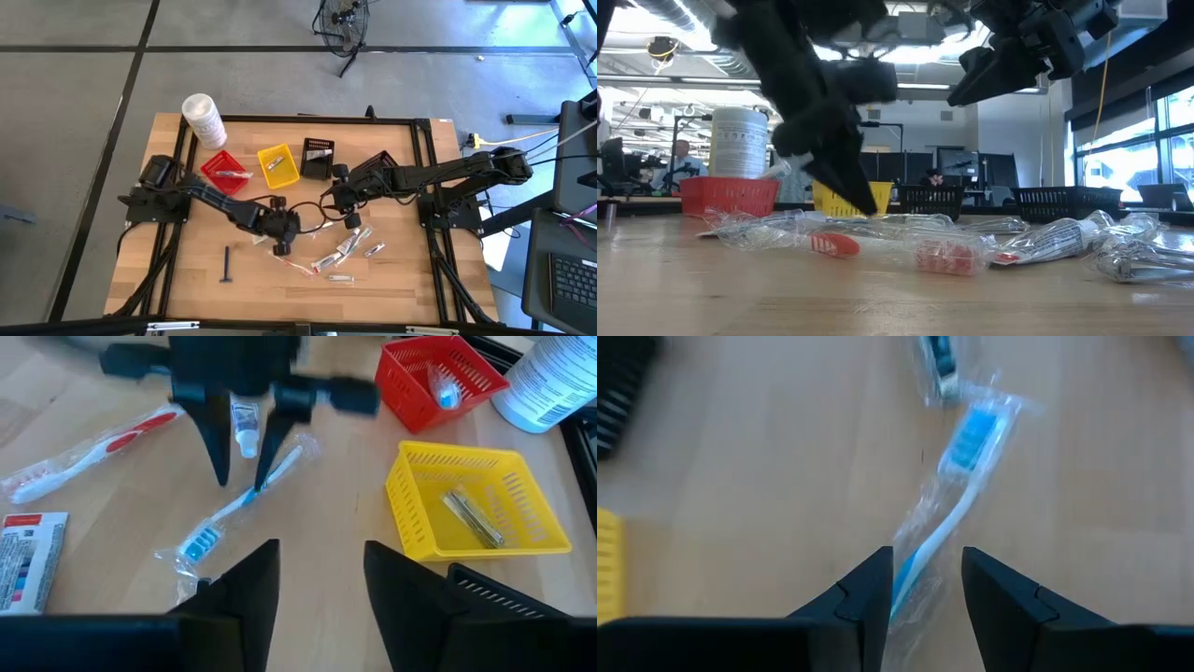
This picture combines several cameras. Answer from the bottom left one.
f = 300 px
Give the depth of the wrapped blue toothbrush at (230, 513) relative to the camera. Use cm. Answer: 26.7
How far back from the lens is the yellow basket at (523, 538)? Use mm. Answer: 313
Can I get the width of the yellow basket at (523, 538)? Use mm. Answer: 156
